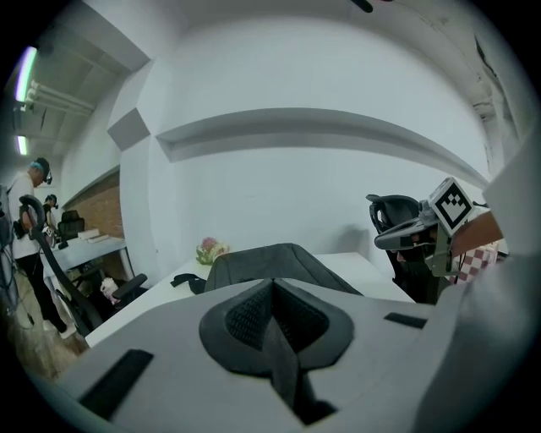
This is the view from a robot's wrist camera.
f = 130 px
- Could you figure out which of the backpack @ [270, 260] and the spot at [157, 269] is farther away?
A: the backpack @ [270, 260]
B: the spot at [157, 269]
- B
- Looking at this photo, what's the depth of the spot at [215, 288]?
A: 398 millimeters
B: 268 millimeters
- B
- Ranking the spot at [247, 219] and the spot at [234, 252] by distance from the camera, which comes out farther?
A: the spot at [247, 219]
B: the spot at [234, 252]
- A
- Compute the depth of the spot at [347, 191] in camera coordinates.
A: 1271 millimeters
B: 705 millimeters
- B
